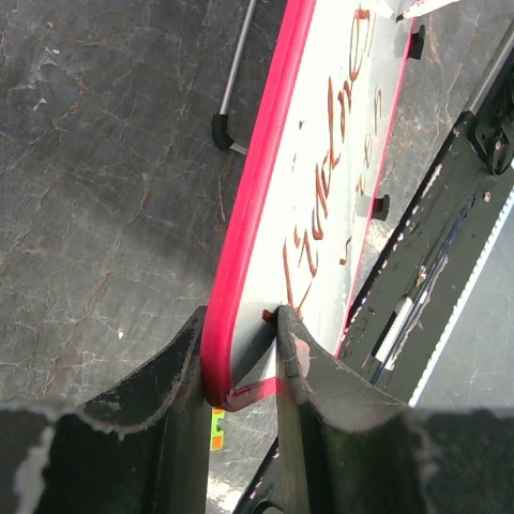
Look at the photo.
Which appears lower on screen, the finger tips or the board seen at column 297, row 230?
The finger tips.

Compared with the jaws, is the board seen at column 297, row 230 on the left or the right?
Right.

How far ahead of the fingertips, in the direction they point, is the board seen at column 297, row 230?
16 mm.

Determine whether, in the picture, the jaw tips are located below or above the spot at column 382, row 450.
Above.

